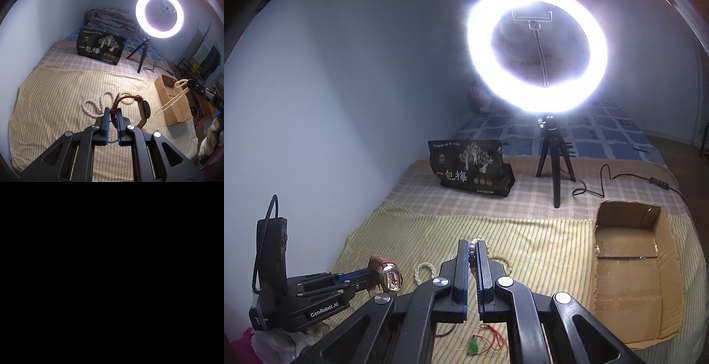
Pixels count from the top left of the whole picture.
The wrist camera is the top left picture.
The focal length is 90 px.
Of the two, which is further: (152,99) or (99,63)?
(99,63)

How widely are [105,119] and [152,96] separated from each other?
353mm

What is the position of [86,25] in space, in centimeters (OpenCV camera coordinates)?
(-33.6, -82.8, 87.3)

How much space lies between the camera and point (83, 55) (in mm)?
422

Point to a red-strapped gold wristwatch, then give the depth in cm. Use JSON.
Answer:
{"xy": [145, 110], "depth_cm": 11.2}

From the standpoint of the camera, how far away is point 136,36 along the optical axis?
1.036 meters

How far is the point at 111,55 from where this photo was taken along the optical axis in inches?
15.95

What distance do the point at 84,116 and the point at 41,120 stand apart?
0.150 meters

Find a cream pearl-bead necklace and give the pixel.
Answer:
(174,99)

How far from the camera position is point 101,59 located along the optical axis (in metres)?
0.425

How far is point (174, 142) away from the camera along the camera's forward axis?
254 millimetres

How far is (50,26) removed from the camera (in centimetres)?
29.2

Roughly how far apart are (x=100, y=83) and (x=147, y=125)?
246 mm

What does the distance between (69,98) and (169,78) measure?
51.4cm

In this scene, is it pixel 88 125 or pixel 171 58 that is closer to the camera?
pixel 88 125

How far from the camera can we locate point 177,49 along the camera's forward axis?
1.526 m

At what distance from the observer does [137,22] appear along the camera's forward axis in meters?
0.830

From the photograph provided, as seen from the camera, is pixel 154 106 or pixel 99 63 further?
pixel 99 63

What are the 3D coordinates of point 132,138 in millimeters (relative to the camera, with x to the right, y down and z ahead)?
(18, 46, 69)
